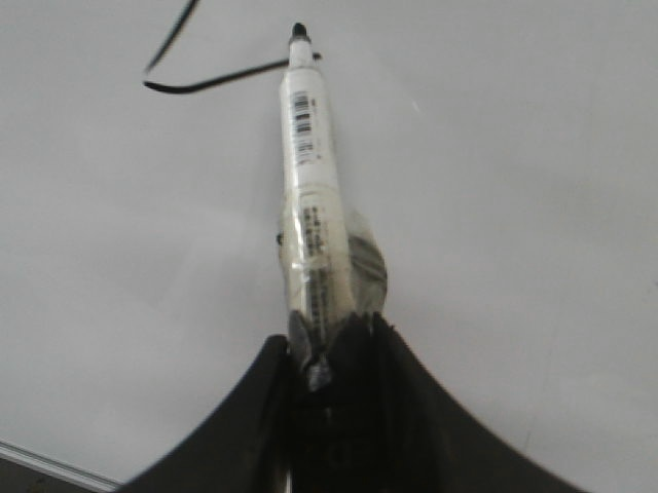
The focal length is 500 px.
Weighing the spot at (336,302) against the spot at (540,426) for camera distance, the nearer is the spot at (336,302).
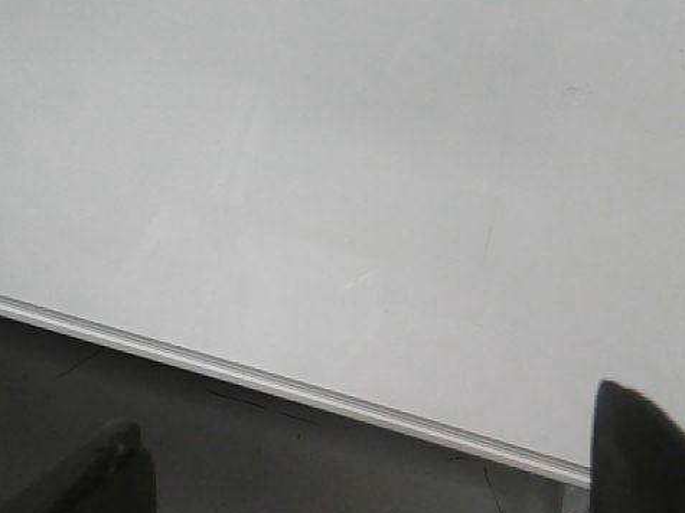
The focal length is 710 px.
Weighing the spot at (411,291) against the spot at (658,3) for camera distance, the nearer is the spot at (658,3).
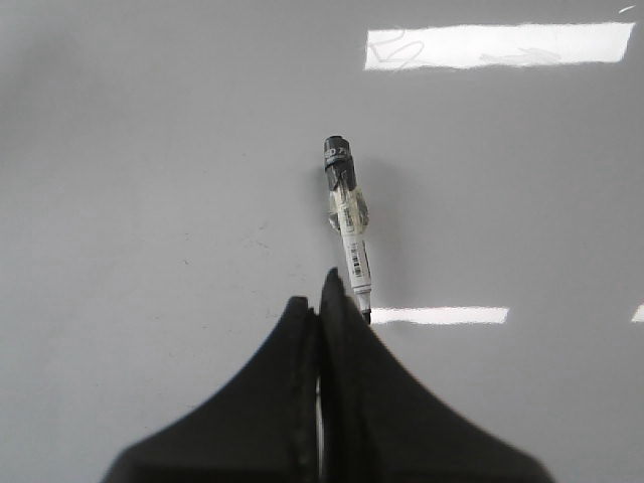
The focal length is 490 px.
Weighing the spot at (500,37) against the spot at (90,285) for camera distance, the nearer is the spot at (90,285).
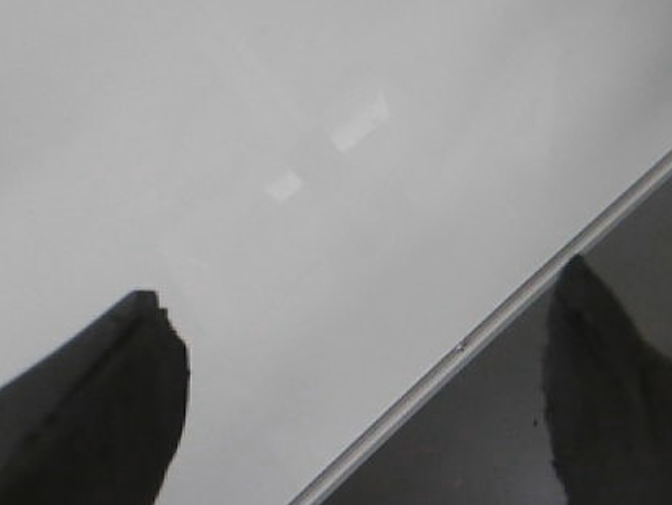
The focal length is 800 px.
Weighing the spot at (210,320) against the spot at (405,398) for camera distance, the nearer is the spot at (210,320).
